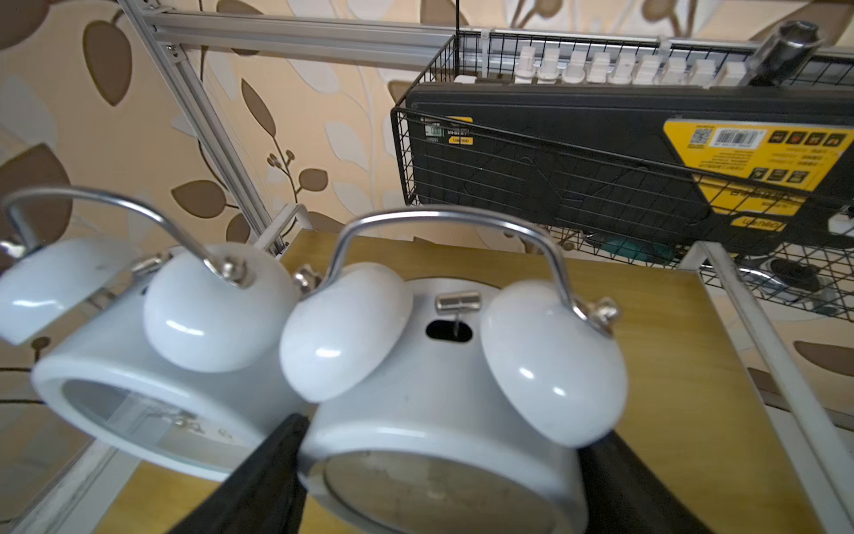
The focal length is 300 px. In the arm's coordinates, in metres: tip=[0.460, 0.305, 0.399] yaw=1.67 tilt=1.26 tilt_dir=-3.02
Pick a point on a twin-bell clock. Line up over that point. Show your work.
Twin-bell clock: pixel (439, 369)
Going straight down, the gripper lands at: (436, 431)
Gap right in the image ≈ 0.003 m
Gap up in the image ≈ 0.001 m
Image right, in the arm's axes = (cos(yaw), sin(yaw)) = (cos(1.67), sin(1.67)) = (-0.099, 0.995)
Image up, in the arm's axes = (-sin(yaw), cos(yaw)) = (-0.995, -0.099)
Move = gap right · image right + gap up · image up = 0.003 · (-0.099, 0.995) + 0.001 · (-0.995, -0.099) = (-0.001, 0.003) m
Target = tip + move = (0.460, 0.305) + (-0.001, 0.003) = (0.459, 0.308) m
Distance to move = √((-0.001)² + 0.003²) = 0.003 m
Lined up before the move (within 0.02 m)? 0.003 < 0.02, so yes
